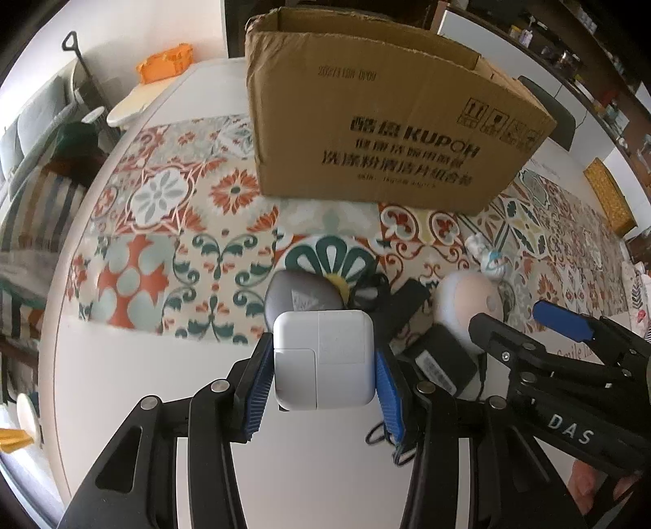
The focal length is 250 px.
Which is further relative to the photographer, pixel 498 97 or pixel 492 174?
pixel 492 174

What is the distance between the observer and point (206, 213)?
20.9 centimetres

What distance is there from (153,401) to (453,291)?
192mm

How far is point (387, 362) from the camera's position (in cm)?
9.1

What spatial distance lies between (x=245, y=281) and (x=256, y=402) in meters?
0.123

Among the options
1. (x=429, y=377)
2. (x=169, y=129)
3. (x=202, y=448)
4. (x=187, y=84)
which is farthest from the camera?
(x=187, y=84)

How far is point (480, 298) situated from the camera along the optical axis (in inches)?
6.46

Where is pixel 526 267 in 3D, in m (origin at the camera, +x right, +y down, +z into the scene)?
(0.242, -0.011, 0.225)

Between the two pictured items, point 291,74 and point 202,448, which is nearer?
point 202,448

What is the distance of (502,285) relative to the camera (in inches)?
8.24

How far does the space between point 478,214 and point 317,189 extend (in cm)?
18.9

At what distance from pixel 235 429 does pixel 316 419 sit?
110mm

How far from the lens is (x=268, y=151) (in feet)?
0.533

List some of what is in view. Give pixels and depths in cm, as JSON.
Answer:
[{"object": "white square power adapter", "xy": [324, 358], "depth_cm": 9.5}, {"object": "open brown cardboard box", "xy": [387, 134], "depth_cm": 14.6}]

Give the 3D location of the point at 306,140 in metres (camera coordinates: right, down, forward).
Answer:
(-0.011, -0.094, 0.153)

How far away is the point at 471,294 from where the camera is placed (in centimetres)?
16.6

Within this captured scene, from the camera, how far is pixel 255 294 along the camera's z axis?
185 mm

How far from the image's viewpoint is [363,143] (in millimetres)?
155
